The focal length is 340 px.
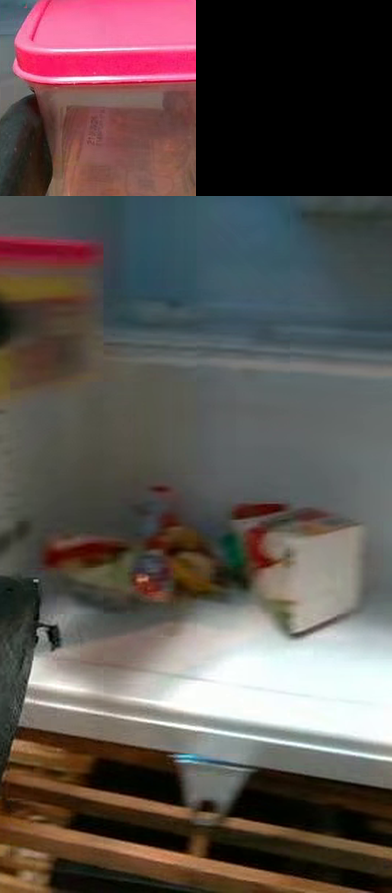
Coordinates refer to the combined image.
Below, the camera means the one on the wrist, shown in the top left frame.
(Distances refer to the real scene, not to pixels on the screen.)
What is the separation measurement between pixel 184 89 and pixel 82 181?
0.148 ft

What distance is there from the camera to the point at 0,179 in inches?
2.50

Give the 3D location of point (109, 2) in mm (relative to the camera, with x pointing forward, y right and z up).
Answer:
(123, 4, 36)

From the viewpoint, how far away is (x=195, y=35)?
0.081 metres

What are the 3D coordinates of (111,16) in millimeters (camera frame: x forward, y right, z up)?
(107, 4, 27)

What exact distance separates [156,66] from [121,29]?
0.020 meters

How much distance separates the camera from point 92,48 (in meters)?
0.073

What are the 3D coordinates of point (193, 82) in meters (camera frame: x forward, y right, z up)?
(0.075, 0.022, 0.004)

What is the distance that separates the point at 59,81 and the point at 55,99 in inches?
0.40

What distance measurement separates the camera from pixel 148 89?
8.0cm

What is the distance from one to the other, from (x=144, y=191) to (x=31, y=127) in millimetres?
45

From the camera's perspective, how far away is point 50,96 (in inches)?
3.25

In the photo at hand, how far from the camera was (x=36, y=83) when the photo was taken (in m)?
0.075

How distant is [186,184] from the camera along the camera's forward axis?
0.102 meters

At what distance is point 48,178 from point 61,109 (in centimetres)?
2.6

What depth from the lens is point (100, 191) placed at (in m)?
0.106

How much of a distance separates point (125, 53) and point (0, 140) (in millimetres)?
33

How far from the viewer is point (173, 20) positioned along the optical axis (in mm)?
98
